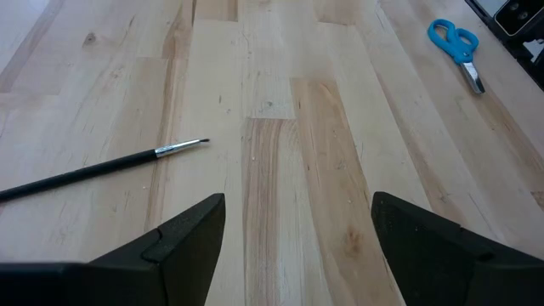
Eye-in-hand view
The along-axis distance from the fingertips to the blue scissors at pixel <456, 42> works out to 22.5 centimeters.
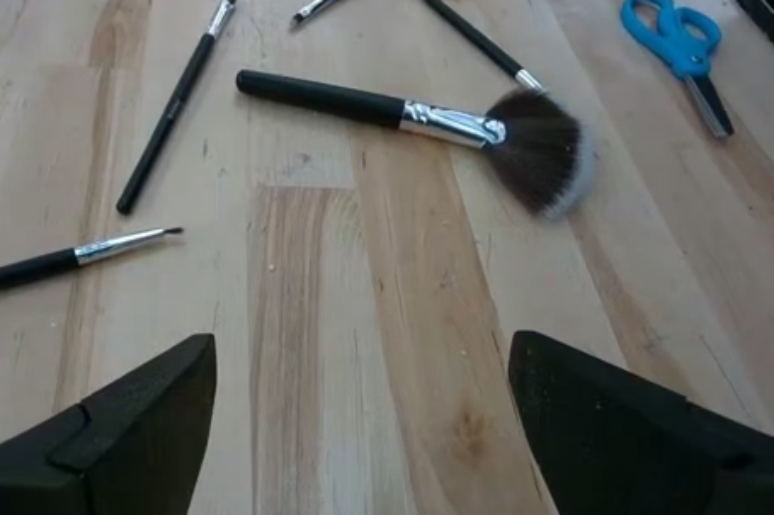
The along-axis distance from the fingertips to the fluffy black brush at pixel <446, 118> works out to 13.7 centimeters.
